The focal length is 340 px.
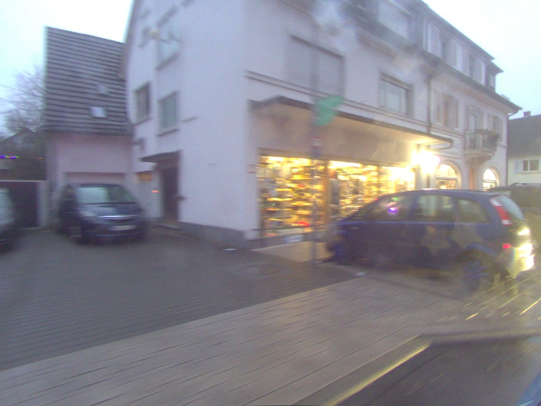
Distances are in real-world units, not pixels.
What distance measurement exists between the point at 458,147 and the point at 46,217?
18.8 metres

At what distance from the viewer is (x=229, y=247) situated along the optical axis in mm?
8746

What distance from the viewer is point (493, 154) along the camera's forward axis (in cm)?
1887

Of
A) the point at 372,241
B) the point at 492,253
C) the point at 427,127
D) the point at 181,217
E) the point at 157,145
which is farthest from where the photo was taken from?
the point at 427,127

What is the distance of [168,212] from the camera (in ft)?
44.0

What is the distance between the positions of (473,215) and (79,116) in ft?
50.8

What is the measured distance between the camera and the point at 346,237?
7073 mm

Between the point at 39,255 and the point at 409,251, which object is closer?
the point at 409,251

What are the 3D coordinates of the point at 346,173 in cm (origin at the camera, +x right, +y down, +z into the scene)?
(278, -104, 1217)

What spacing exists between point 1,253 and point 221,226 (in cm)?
500

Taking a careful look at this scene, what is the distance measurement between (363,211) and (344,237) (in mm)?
686

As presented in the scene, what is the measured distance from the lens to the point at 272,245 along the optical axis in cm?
902

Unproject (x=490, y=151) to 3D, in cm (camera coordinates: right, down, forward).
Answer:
(1210, -274, 1784)

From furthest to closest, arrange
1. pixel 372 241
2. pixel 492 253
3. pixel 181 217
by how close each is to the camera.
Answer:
pixel 181 217 → pixel 372 241 → pixel 492 253

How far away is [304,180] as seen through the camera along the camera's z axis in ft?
39.7

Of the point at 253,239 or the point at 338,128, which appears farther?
the point at 338,128

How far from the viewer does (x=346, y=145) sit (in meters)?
11.2

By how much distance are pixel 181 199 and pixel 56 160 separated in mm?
6508

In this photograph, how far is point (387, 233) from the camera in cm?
632

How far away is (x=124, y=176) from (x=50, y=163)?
9.46ft

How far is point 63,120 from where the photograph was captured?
46.9 ft

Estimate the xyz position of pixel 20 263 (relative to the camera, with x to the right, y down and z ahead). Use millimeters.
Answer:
(-4951, 1141, 6938)

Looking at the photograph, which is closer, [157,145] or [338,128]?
[338,128]
